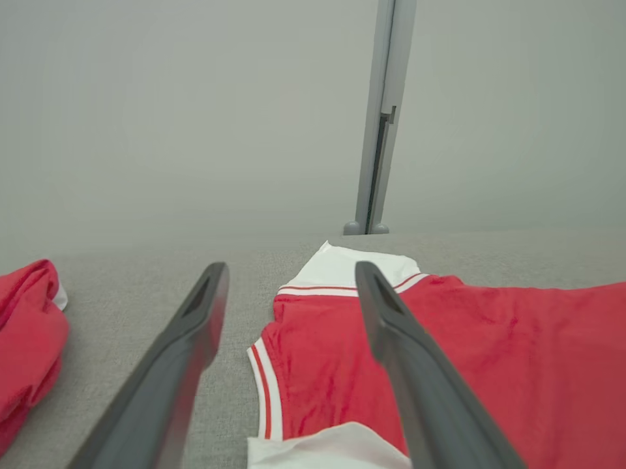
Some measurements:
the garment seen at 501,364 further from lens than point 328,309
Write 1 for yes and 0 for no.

0

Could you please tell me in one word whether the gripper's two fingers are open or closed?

Open

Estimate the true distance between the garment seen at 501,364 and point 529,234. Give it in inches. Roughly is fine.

13 in

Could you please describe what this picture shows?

Two dark gripper fingers reach over a grey surface where red and white fabric items lie, with a grey post and a plain pale background behind.

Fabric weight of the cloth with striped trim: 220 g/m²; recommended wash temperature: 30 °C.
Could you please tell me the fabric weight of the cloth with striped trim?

The fabric weight of that cloth is 220 g/m².

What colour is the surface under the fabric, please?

Grey

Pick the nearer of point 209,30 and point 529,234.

point 529,234

